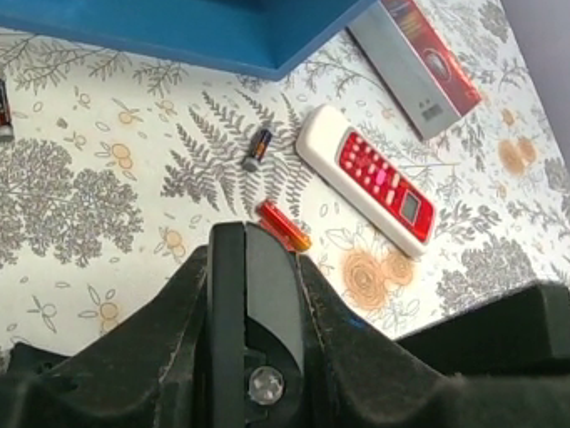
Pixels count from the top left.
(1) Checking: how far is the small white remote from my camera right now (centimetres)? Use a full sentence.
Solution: The picture puts the small white remote at a depth of 47.4 cm.
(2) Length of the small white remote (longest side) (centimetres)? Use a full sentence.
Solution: End to end, the small white remote spans about 13.0 cm.
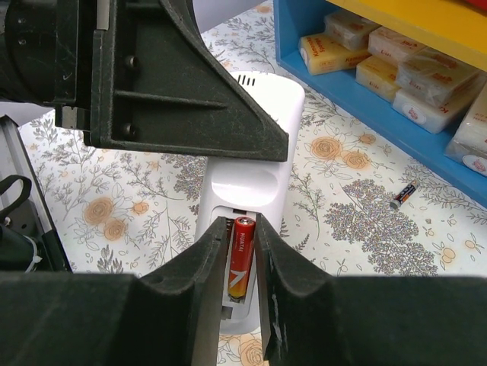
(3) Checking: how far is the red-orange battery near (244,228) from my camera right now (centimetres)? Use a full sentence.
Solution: The picture puts the red-orange battery near (244,228) at a depth of 14.5 cm.
